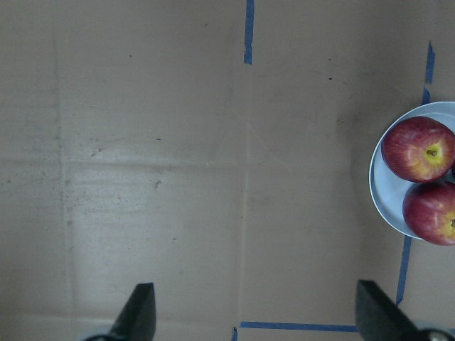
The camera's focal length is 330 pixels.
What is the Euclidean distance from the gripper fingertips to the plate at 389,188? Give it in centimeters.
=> about 35.4 cm
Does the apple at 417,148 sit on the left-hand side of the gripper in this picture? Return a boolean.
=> false
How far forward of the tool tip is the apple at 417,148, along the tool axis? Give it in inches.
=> about 8.6 in
